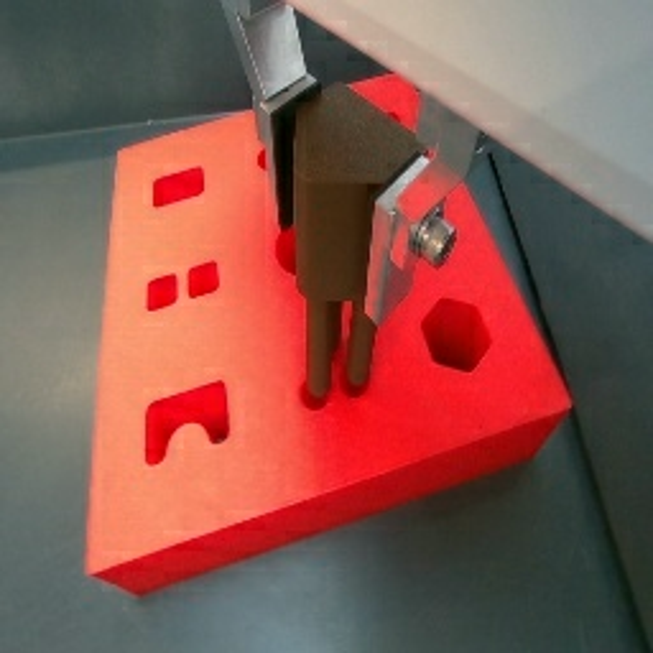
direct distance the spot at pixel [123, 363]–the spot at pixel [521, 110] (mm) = 209
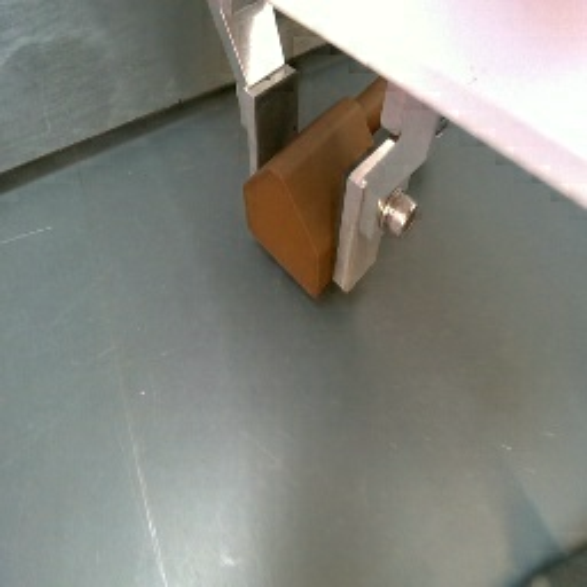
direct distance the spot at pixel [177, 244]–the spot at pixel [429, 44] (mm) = 122
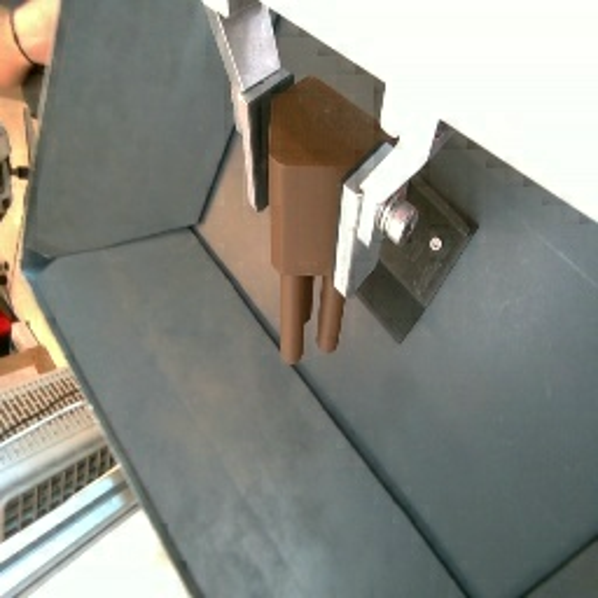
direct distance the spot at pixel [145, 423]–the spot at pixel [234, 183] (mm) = 252
